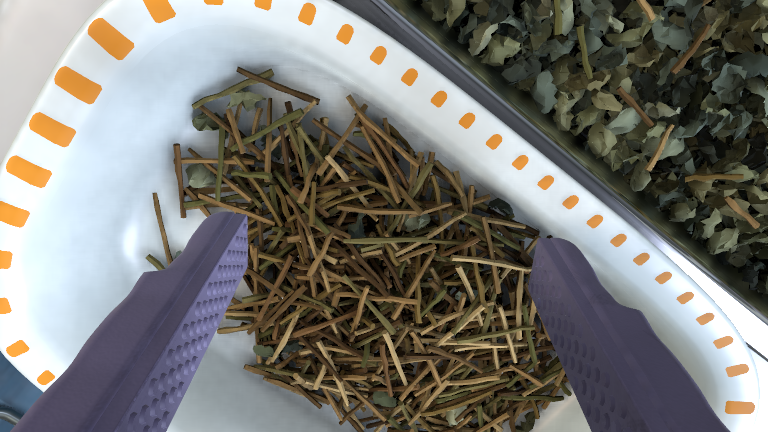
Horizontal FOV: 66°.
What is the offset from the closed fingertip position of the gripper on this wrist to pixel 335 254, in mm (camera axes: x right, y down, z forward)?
(-21, 5, 66)

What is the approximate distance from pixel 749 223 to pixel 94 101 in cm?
22.9

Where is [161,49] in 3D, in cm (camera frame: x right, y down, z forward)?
(-6.8, -5.1, 18.0)

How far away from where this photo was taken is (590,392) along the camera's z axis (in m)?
0.12

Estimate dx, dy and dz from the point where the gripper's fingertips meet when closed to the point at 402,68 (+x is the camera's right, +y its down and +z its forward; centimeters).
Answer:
(0.3, -5.4, 0.5)

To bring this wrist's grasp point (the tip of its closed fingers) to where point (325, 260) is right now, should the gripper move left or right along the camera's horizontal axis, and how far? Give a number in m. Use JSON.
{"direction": "left", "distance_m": 0.026}

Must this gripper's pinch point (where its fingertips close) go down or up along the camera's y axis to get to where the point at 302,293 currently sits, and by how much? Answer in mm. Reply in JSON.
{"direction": "down", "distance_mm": 21}

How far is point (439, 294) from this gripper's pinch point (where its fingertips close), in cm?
7.0

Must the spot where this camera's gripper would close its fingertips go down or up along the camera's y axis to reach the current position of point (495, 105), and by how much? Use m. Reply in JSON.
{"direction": "up", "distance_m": 0.045}

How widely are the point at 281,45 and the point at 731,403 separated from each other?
8.08 inches

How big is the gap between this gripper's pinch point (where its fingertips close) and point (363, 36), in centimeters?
6.2

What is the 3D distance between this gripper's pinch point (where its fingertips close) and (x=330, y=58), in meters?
0.06

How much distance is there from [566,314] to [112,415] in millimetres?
95

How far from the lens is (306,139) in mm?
220

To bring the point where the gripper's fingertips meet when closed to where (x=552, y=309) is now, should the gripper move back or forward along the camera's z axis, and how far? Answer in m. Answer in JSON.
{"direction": "back", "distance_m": 0.023}

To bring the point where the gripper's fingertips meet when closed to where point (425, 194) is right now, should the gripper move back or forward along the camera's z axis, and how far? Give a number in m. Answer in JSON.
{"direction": "forward", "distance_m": 0.067}

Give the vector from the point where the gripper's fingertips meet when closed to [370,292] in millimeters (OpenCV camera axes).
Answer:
(-7, 20, 68)

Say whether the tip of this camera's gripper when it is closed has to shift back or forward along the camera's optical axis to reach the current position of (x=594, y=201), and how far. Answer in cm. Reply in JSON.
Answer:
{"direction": "forward", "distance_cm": 1.9}

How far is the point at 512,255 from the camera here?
9.58 inches

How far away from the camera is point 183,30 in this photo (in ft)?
0.57
